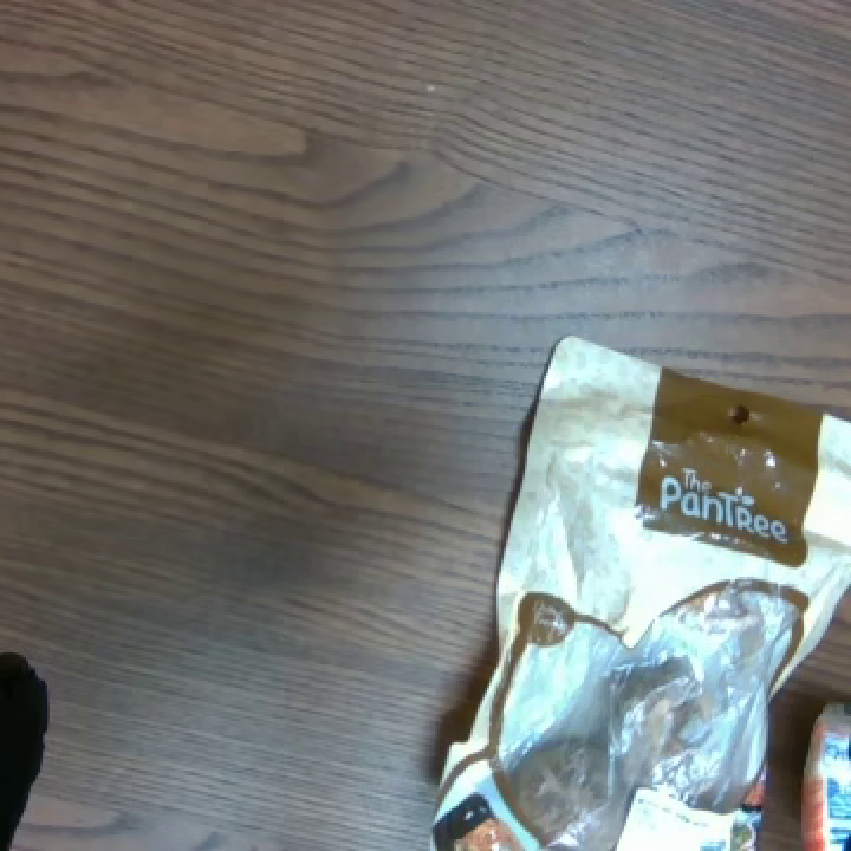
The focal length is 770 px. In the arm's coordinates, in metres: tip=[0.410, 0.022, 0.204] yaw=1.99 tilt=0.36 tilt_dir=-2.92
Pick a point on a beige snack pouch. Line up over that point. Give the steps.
Beige snack pouch: pixel (710, 504)
Where the gripper would land: (395, 458)
Gap right in the image ≈ 0.118 m
Gap up in the image ≈ -0.014 m
Image right, in the arm's axes = (cos(yaw), sin(yaw)) = (cos(1.99), sin(1.99)) = (-0.407, 0.913)
Image up, in the arm's axes = (-sin(yaw), cos(yaw)) = (-0.913, -0.407)
Move = gap right × image right + gap up × image up = 0.118 × (-0.407, 0.913) + (-0.014) × (-0.913, -0.407) = (-0.035, 0.113) m
Target = tip + move = (0.410, 0.022) + (-0.035, 0.113) = (0.375, 0.135) m
Length of the move = √((-0.035)² + 0.113²) = 0.118 m
Already lined up (within 0.02 m)? 0.118 ≥ 0.02, so no
